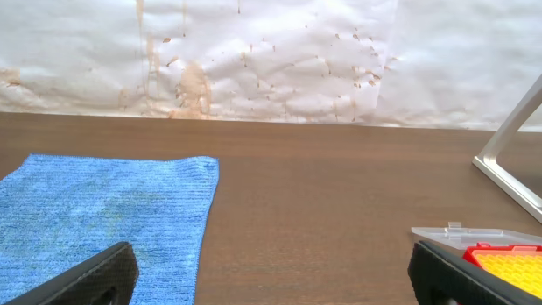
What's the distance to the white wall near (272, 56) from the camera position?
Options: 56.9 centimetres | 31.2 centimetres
56.9 centimetres
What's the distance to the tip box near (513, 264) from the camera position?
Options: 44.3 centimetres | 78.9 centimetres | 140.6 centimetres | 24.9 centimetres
24.9 centimetres
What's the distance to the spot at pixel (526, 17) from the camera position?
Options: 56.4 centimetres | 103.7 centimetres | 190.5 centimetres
56.4 centimetres
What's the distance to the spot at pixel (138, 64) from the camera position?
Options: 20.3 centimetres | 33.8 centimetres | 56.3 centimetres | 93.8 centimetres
56.3 centimetres
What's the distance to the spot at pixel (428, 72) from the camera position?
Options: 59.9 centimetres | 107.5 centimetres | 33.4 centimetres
59.9 centimetres
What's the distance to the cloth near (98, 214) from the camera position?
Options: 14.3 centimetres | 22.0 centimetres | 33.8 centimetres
33.8 centimetres
